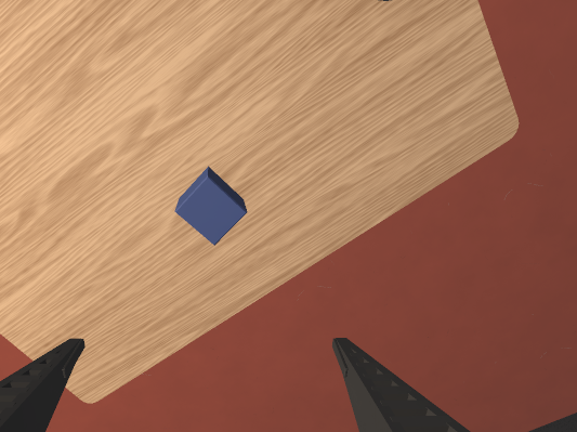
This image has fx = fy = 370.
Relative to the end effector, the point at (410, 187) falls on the right.
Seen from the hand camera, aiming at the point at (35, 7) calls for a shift up.
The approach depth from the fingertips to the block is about 0.250 m.
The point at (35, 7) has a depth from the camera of 0.352 m.
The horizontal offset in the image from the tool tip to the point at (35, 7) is 0.177 m to the left.
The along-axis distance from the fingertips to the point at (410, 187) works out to 0.318 m.
